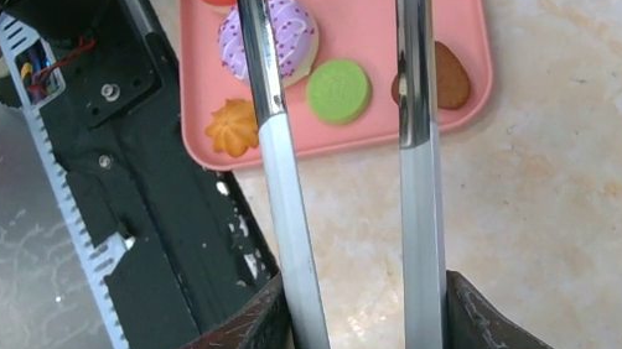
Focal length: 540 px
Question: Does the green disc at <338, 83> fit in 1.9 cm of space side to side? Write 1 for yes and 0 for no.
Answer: 0

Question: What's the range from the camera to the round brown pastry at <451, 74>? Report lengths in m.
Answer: 0.343 m.

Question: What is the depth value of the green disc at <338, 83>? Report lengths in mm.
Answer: 363 mm.

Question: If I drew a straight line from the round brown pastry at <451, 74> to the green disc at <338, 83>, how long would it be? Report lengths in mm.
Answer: 76 mm.

